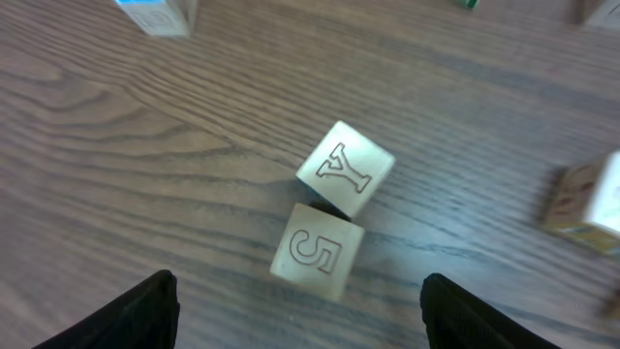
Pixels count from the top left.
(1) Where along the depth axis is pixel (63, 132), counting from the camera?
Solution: ~0.193 m.
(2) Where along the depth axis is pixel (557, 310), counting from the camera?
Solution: ~0.134 m.
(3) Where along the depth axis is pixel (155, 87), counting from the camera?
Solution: ~0.191 m.
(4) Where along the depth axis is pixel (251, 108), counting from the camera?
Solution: ~0.178 m.
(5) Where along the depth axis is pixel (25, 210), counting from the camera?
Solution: ~0.185 m.
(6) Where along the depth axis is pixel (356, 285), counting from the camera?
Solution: ~0.149 m.
